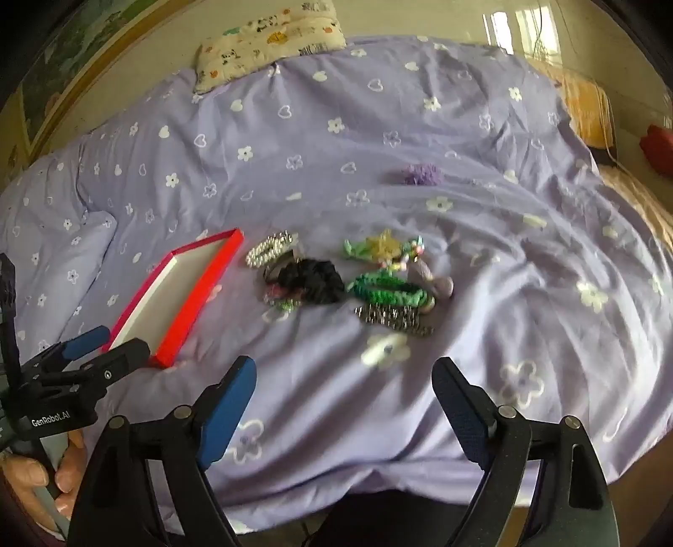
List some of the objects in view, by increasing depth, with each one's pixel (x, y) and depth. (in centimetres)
1. black hair scrunchie: [319, 282]; 27.5 cm
2. green braided bracelet: [381, 287]; 27.7 cm
3. red open box: [162, 313]; 34.4 cm
4. pearl bracelet: [267, 251]; 39.8 cm
5. purple hair scrunchie: [426, 174]; 52.5 cm

